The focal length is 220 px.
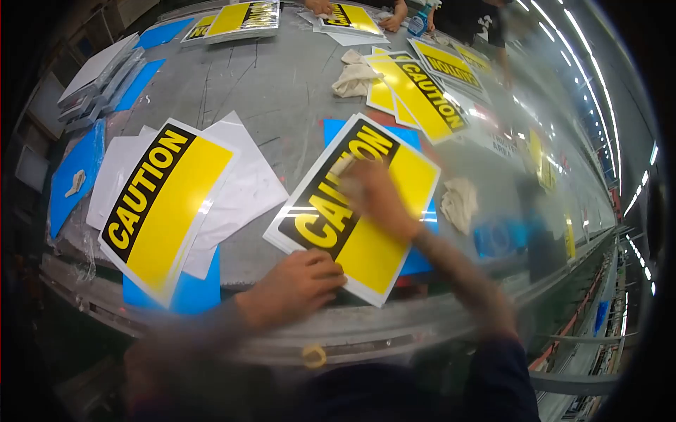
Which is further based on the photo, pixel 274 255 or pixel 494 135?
pixel 494 135

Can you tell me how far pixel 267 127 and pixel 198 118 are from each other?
0.597 ft

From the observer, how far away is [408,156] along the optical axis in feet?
1.56

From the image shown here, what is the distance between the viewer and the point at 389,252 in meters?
0.40

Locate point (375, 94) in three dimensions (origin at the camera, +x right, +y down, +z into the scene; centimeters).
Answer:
(12.1, -32.4, 51.7)

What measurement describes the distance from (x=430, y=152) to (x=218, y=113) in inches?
20.85

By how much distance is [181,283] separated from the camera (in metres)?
0.31

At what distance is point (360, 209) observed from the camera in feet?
1.30

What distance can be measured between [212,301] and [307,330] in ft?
0.56

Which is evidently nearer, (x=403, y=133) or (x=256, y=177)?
(x=256, y=177)

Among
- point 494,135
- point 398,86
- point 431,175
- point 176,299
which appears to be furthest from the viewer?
point 494,135

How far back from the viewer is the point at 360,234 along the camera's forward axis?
39.7 centimetres

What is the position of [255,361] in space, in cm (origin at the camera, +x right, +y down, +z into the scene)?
(-12.7, 24.7, 28.1)

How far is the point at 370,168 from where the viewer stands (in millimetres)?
382

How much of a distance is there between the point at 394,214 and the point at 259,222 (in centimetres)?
23.9

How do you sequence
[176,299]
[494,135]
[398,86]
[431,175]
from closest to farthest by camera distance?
1. [176,299]
2. [431,175]
3. [398,86]
4. [494,135]

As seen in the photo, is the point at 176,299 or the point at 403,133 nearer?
the point at 176,299

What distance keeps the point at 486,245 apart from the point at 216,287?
625 mm

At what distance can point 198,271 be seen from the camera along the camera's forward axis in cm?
31.9

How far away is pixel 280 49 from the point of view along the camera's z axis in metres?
0.52

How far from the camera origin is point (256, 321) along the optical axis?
27.3 centimetres

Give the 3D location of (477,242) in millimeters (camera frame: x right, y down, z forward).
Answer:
(375, 77, 463)

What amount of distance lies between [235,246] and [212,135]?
247 millimetres
